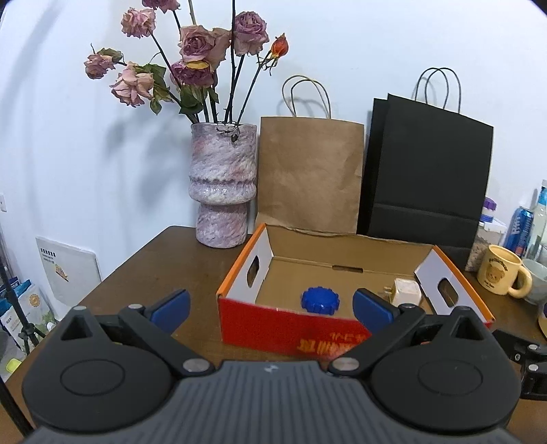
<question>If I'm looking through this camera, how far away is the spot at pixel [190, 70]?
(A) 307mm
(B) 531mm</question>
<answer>A</answer>
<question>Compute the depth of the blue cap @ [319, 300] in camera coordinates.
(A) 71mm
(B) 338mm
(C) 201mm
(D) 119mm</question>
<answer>B</answer>
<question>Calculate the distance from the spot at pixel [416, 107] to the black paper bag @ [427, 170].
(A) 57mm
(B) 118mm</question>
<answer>B</answer>
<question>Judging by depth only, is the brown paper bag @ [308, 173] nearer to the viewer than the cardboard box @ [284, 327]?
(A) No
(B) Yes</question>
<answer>A</answer>
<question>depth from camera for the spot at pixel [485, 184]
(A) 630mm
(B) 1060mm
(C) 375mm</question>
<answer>C</answer>
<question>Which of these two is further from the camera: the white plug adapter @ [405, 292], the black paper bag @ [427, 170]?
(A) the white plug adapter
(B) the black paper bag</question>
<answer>B</answer>
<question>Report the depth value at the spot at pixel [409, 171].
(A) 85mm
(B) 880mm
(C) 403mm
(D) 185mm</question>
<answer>C</answer>
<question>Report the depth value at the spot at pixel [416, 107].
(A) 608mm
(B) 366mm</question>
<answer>B</answer>
